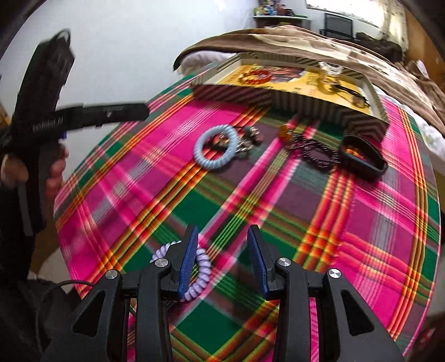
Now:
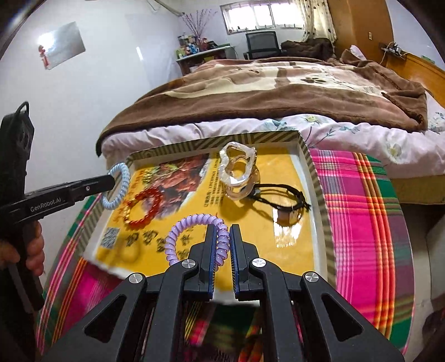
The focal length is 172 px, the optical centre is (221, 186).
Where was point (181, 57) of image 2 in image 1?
[258, 15]
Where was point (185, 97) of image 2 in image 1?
[269, 43]
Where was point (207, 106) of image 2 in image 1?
[291, 53]
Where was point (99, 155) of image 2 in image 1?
[175, 69]
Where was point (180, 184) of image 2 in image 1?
[286, 74]
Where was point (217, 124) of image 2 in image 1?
hidden
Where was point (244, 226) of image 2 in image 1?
[333, 98]
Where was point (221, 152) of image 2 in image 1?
[320, 62]
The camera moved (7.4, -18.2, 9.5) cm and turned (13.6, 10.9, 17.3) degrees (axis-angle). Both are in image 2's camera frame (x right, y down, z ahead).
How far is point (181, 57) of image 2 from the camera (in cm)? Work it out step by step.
In image 1: (258, 15)
Lens distortion: too large to triangulate
Estimated depth ≈ 185.2 cm
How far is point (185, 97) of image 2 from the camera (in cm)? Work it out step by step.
In image 1: (269, 43)
Lens distortion: too large to triangulate
Estimated depth ≈ 70.3 cm
